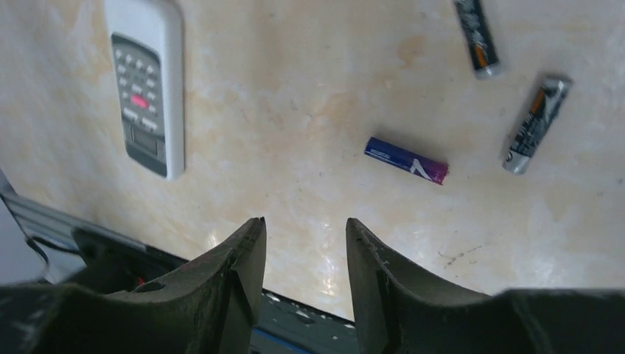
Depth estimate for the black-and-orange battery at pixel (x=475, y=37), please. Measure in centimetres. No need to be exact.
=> 13
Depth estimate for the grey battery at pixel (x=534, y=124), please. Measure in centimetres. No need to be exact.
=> 13
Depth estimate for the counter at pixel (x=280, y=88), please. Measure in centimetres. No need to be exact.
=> 19
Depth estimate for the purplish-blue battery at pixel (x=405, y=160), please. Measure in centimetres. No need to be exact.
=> 16
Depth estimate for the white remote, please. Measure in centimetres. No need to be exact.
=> 22
